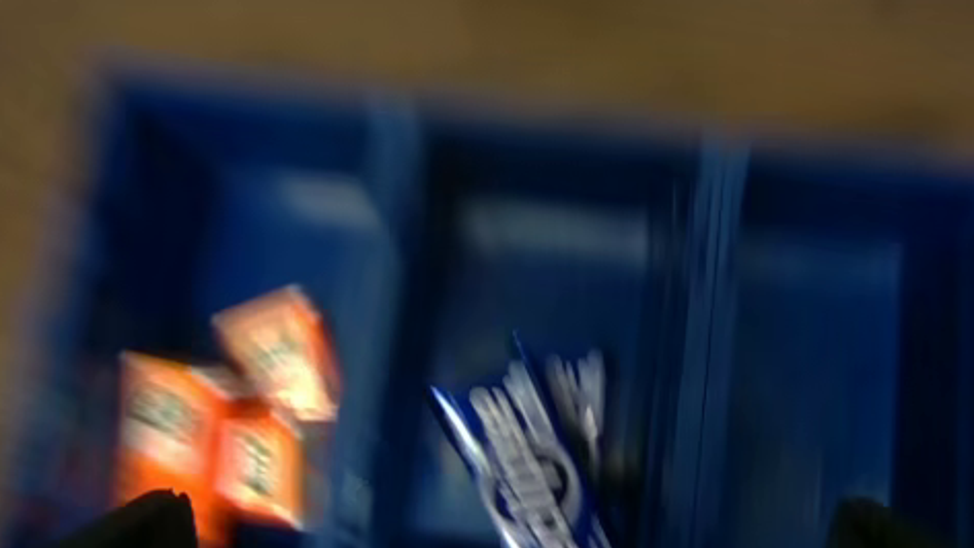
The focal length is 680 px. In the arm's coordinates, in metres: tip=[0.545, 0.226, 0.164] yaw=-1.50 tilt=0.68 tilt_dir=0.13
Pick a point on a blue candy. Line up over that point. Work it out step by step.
Blue candy: at (532, 460)
Spot straight below the gripper: (534, 452)
Gap right in the picture ≈ 0.000 m
Gap up in the picture ≈ -0.002 m
Picture right, in the arm's axes = (cos(yaw), sin(yaw)) = (cos(-1.50), sin(-1.50)) = (0.071, -0.997)
Picture up, in the arm's axes = (-sin(yaw), cos(yaw)) = (0.997, 0.071)
Move = gap right * picture right + gap up * picture up = 0.000 * (0.071, -0.997) + (-0.002) * (0.997, 0.071) = (-0.002, 0.000) m
Target = tip + move = (0.545, 0.226) + (-0.002, 0.000) = (0.543, 0.226) m
Length of the move = sqrt((-0.002)^2 + 0.000^2) = 0.002 m
Lined up before moving (within 0.02 m)? 0.002 < 0.02, so yes
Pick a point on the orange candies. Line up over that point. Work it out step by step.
Orange candies: at (225, 419)
Spot straight below the gripper: (534, 452)
Gap right in the picture ≈ -0.109 m
Gap up in the picture ≈ 0.007 m
Picture right, in the arm's axes = (cos(yaw), sin(yaw)) = (cos(-1.50), sin(-1.50)) = (0.071, -0.997)
Picture up, in the arm's axes = (-sin(yaw), cos(yaw)) = (0.997, 0.071)
Move = gap right * picture right + gap up * picture up = -0.109 * (0.071, -0.997) + 0.007 * (0.997, 0.071) = (-0.001, 0.109) m
Target = tip + move = (0.545, 0.226) + (-0.001, 0.109) = (0.544, 0.335) m
Length of the move = sqrt((-0.001)^2 + 0.109^2) = 0.109 m
Lined up before moving (within 0.02 m)? 0.109 >= 0.02, so no
